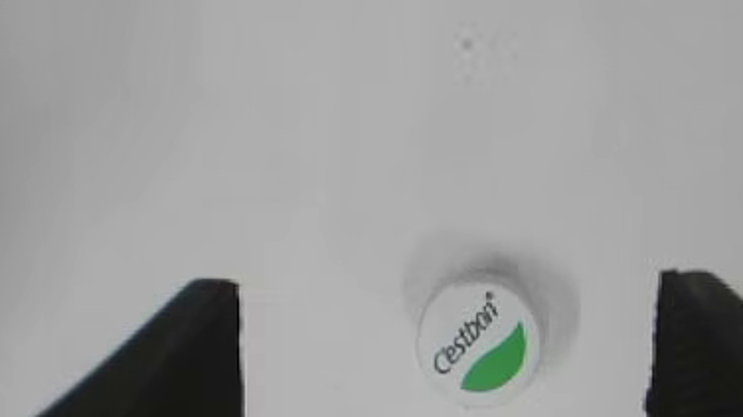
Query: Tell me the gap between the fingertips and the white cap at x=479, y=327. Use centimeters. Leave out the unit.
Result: 11.1
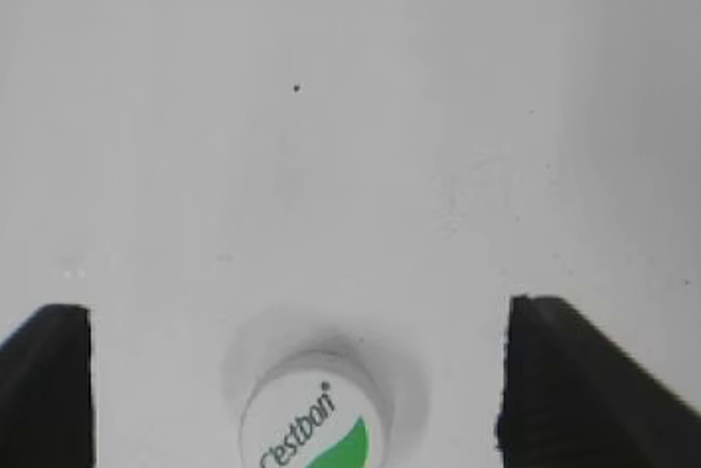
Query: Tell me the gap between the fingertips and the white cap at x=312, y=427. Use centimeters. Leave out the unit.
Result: 8.1
